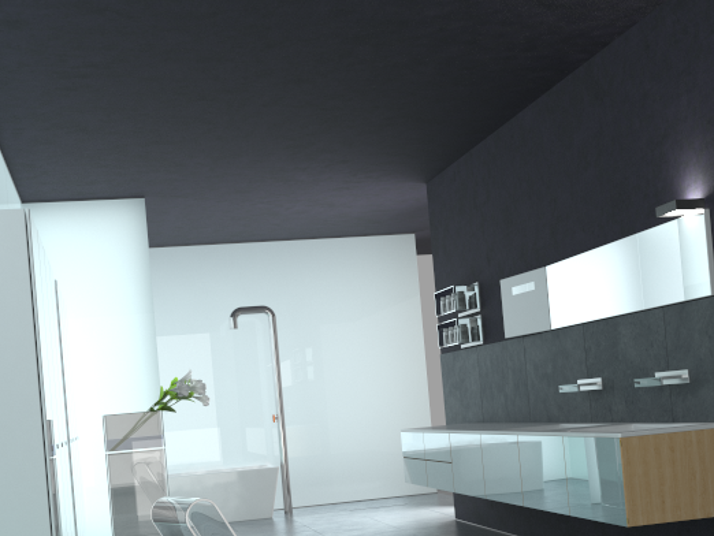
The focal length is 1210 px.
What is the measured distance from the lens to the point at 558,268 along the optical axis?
9.82 metres

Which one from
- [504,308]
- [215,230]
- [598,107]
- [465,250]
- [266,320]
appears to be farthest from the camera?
[266,320]

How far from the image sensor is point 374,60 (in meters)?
8.71

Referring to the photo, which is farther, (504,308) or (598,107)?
(504,308)

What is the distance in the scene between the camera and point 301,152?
11.6 meters

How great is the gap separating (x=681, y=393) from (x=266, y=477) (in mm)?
8702

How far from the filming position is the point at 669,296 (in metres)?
7.90

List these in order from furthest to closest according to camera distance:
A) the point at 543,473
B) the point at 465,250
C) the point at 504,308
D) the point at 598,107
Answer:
1. the point at 465,250
2. the point at 504,308
3. the point at 598,107
4. the point at 543,473

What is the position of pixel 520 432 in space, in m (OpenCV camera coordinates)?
(1.20, 1.21, 8.80)

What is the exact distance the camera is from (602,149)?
896 cm

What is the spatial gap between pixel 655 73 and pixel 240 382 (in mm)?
9976

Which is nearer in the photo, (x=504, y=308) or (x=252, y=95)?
(x=252, y=95)

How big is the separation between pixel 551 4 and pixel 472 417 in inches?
223

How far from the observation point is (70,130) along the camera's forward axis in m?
10.0

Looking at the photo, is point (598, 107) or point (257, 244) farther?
point (257, 244)

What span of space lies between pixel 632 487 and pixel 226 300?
10.6 meters

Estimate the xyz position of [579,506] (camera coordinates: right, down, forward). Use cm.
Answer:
(144, 155, 774)

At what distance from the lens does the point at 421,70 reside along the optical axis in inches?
356

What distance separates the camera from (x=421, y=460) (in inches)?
460

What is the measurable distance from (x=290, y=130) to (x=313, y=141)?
533 mm

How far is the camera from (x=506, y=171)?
436 inches

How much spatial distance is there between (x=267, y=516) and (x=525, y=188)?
6863 mm

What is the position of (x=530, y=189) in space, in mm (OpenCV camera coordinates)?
(1491, -672, 10498)
